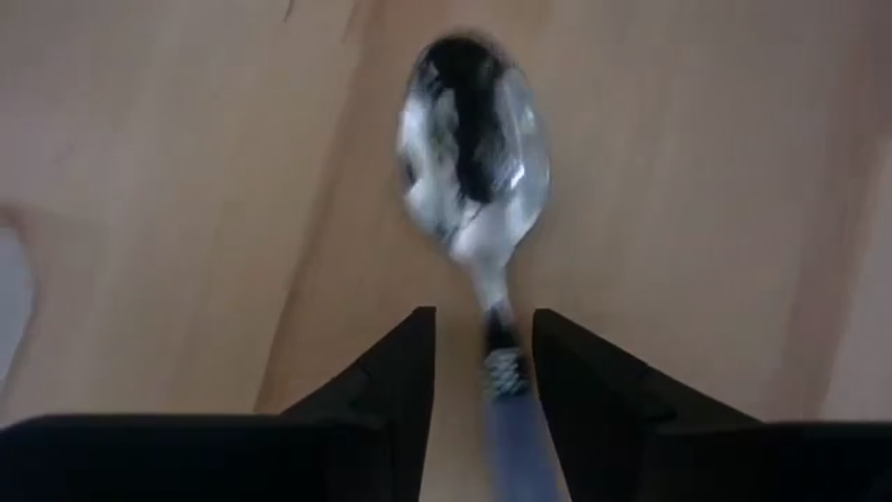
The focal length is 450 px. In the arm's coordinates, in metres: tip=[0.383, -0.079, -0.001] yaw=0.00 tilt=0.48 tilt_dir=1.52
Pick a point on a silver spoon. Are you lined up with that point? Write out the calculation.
Silver spoon: pixel (471, 140)
Spot straight below the gripper: (490, 334)
Gap right in the image ~ -0.006 m
Gap up in the image ~ 0.044 m
Image right, in the arm's axes = (cos(yaw), sin(yaw)) = (cos(0.00), sin(0.00)) = (1.000, 0.000)
Image up, in the arm's axes = (-sin(yaw), cos(yaw)) = (0.000, 1.000)
Move = gap right * image right + gap up * image up = -0.006 * (1.000, 0.000) + 0.044 * (0.000, 1.000) = (-0.006, 0.044) m
Target = tip + move = (0.383, -0.079) + (-0.006, 0.044) = (0.377, -0.035) m
Length of the move = sqrt((-0.006)**2 + 0.044**2) = 0.044 m
Lined up (within 0.02 m)? 0.044 >= 0.02, so no
